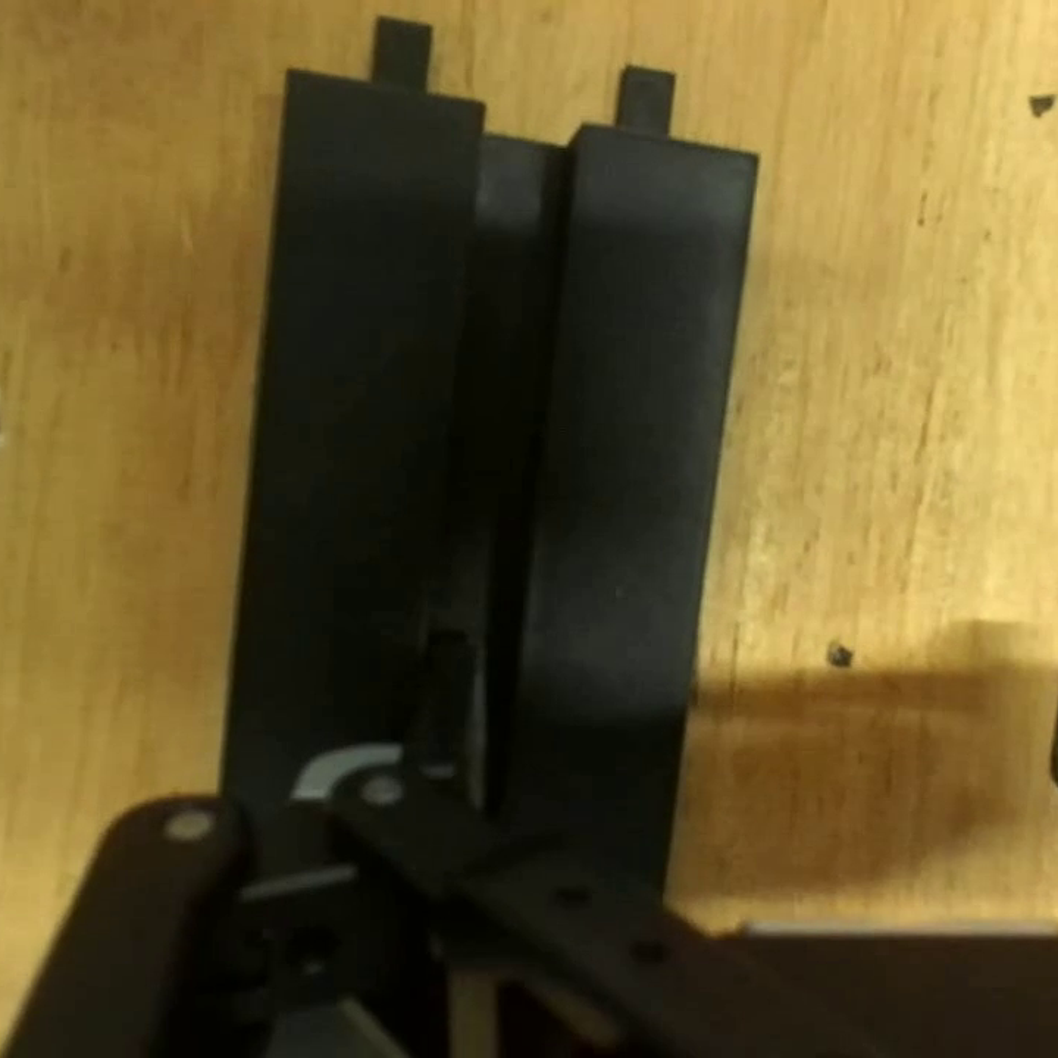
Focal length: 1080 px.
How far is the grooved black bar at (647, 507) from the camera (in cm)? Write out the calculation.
Actual size ≈ 2.6 cm
Opposite edges: (535, 494), (710, 515)
Size in the image = sqrt((710 - 535)^2 + (515 - 494)^2) = 176 px
Depth = focal length * actual size / size in the image = 1080 * 2.6 / 176 = 16.0 cm
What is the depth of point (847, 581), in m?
0.172
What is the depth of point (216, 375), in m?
0.151
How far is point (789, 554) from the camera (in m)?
0.170
